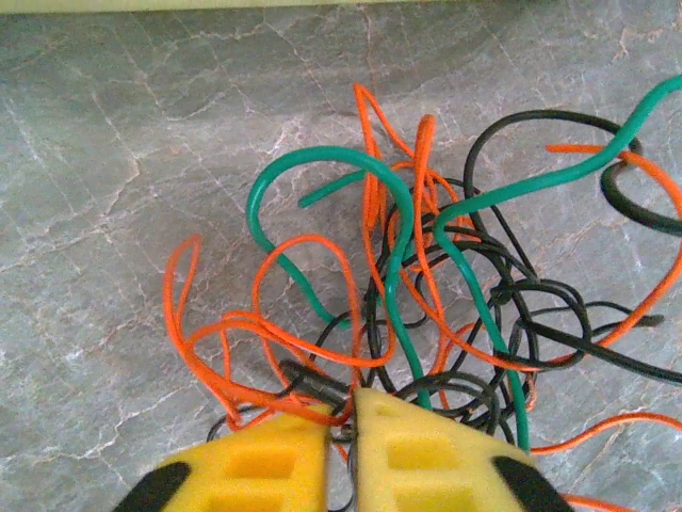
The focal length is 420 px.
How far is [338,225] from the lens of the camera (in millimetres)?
142

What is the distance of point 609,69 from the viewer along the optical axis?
164mm

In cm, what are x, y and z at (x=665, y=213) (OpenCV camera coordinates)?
(14.4, -1.9, 18.2)

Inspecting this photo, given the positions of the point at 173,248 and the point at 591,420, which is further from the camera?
the point at 591,420

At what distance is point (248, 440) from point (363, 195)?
0.09 m

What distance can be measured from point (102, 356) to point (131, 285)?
2.4cm

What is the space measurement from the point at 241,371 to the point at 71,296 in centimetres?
5.6

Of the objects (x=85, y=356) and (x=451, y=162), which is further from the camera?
(x=451, y=162)

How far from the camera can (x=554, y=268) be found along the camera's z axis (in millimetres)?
169

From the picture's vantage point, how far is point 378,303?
143mm

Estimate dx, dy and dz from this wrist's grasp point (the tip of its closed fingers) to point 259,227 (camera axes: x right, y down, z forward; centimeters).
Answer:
(-2.3, -4.3, 2.7)

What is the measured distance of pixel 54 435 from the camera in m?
0.13

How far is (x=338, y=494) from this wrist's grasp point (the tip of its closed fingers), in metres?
0.08

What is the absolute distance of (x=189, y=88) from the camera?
12.4 centimetres

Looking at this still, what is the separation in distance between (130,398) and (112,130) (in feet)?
0.27

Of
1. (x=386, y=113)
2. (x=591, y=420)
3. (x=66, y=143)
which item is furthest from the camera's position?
(x=591, y=420)

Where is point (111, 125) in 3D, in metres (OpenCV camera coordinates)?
(-0.065, -0.038, 0.120)

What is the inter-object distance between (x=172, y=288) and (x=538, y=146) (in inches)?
5.59

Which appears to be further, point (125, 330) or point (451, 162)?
point (451, 162)

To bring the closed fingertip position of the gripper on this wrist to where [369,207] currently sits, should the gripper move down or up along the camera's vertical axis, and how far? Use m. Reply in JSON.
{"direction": "up", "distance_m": 0.051}

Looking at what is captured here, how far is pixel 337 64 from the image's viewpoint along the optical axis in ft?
0.44

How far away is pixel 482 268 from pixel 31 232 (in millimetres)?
148

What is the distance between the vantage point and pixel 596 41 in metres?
0.16

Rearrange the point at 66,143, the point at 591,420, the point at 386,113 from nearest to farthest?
the point at 66,143 < the point at 386,113 < the point at 591,420

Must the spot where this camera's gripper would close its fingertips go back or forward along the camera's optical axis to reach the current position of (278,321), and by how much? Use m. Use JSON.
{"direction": "forward", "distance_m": 0.047}

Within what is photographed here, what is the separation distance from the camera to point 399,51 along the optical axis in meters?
0.14

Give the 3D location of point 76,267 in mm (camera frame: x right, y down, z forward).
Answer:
(-76, 3, 122)
